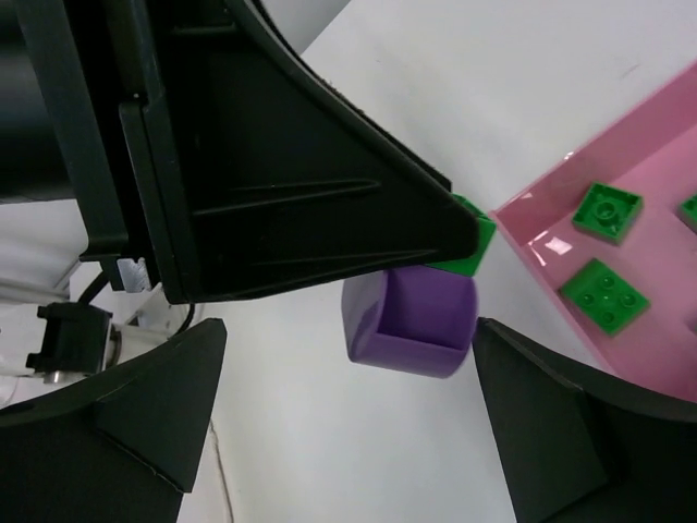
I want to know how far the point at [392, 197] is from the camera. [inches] approximately 4.6 in
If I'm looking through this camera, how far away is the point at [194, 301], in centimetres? approximately 10.7 cm
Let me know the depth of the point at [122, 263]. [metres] approximately 0.099 m
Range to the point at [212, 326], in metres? approximately 0.137 m
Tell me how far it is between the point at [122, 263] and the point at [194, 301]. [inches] approximately 0.7 in
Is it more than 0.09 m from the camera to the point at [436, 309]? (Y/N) Y
